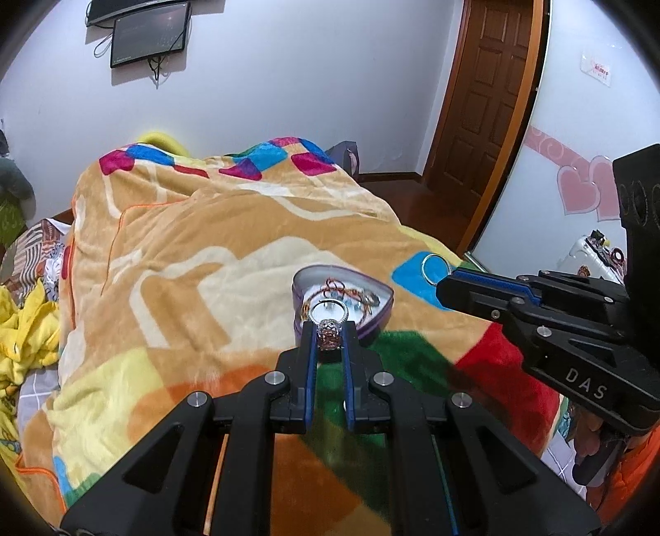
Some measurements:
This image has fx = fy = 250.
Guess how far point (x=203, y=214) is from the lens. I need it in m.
0.316 m
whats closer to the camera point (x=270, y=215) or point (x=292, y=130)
Point (x=270, y=215)
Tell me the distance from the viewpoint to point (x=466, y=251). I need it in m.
1.231 m
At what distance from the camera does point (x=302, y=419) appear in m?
0.066 m
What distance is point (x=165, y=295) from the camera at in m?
0.226 m
